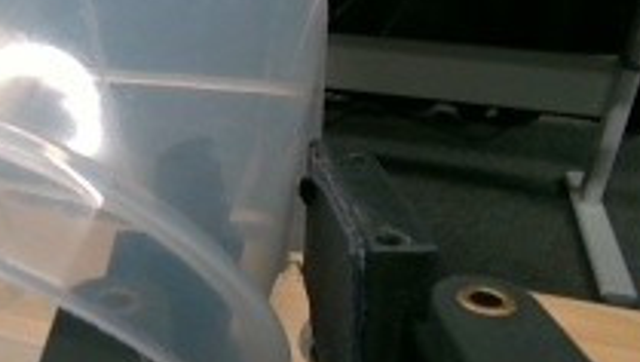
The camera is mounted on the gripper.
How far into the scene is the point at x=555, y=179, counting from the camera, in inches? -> 76
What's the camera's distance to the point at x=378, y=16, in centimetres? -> 190
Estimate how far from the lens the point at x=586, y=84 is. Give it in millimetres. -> 1686
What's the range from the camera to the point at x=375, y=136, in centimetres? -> 206
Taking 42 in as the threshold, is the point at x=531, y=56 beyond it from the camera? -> Yes.
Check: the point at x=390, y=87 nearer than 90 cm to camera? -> No.
